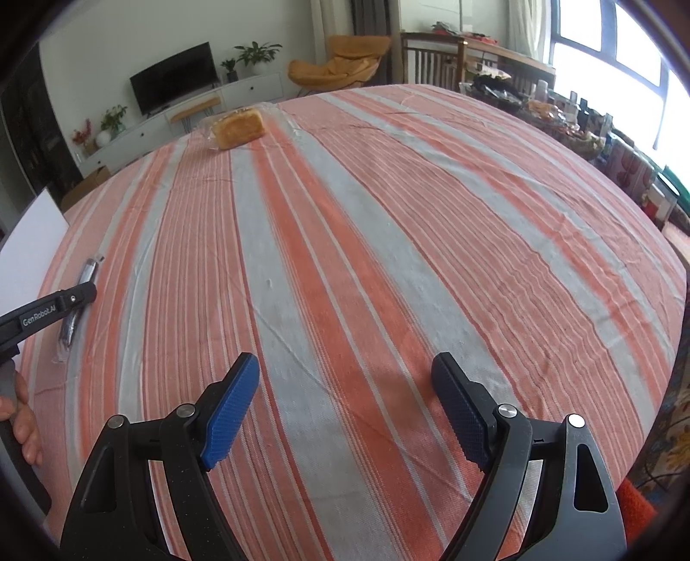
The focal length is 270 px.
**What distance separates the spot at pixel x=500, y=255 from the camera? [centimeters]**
about 16 cm

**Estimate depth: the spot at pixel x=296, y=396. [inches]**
about 5 in

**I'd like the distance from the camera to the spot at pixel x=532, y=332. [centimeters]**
about 12 cm

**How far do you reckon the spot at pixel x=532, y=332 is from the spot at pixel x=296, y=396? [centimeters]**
about 13 cm

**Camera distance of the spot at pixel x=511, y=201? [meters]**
about 0.19 m

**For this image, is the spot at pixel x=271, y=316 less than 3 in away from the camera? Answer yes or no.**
no

